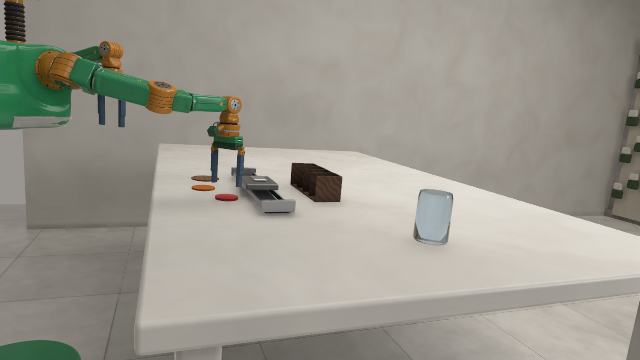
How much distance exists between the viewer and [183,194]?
1282 mm

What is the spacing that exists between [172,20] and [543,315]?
3069 mm

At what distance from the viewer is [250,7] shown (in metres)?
3.177

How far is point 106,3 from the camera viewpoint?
284.9 centimetres

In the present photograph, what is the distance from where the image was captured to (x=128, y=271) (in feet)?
7.838

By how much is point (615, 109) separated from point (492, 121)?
176.1 centimetres

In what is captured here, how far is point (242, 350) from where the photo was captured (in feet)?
5.649

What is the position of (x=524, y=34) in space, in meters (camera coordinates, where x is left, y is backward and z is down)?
(-2.031, -4.112, -1.445)

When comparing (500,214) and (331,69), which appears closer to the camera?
(500,214)

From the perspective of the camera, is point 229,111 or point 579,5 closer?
point 229,111

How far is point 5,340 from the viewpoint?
166.0 centimetres

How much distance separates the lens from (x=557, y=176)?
4639 mm

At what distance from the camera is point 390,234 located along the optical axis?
1.038m

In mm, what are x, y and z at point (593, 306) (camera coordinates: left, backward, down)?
(-1603, -2427, 741)

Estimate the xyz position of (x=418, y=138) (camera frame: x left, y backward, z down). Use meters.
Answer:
(-0.932, -3.918, -0.393)

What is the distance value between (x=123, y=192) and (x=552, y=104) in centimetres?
425.9

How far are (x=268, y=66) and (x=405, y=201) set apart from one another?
7.295ft

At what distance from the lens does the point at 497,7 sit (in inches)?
155.27

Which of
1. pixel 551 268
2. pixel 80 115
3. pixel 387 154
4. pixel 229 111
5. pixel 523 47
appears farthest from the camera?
pixel 523 47

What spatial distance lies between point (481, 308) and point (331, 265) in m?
0.284

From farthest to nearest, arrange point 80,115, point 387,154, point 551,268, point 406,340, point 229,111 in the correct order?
point 387,154 → point 80,115 → point 406,340 → point 229,111 → point 551,268

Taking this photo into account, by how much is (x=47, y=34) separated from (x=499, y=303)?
3.175 m

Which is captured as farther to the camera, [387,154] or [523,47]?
[523,47]
